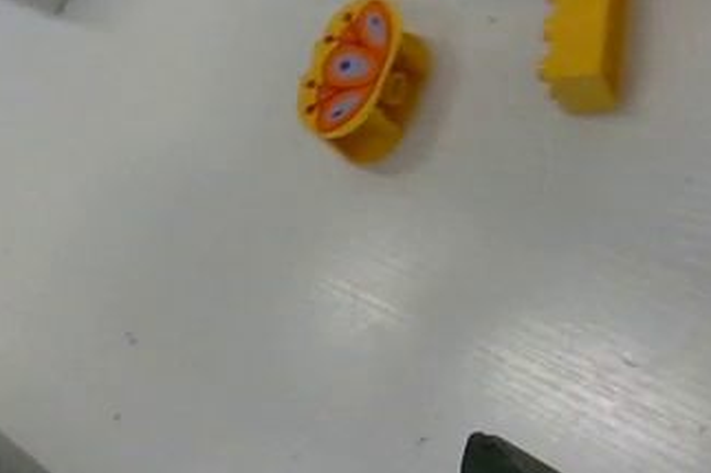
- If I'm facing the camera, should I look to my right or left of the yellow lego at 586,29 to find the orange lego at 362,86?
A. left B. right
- B
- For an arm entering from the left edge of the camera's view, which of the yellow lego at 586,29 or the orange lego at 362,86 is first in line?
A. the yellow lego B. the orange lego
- B
